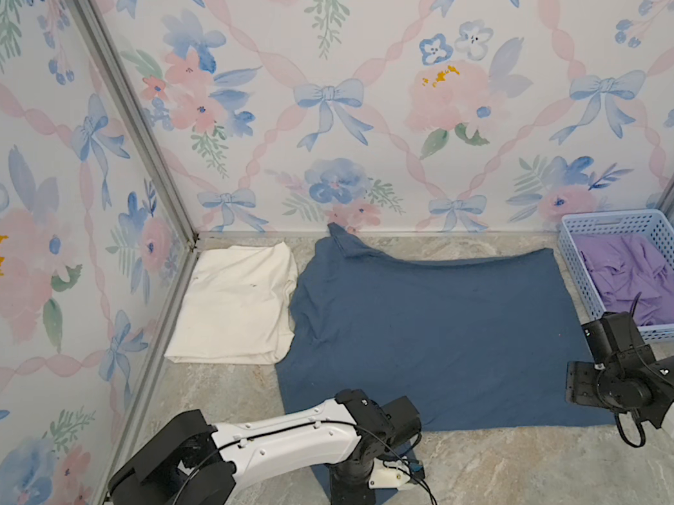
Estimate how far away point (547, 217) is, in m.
1.224
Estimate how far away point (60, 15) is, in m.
0.797
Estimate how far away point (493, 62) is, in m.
0.930
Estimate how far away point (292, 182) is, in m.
1.145
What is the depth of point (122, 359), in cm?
97.7
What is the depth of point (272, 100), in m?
0.988
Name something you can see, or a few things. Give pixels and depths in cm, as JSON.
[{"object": "purple t-shirt in basket", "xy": [624, 269], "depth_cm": 113.1}]
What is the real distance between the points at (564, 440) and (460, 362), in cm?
24.4
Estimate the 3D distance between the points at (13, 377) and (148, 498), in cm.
38.9
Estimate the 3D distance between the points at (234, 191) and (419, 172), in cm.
44.9
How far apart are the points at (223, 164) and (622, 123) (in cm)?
88.9
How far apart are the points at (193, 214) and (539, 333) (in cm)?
89.2
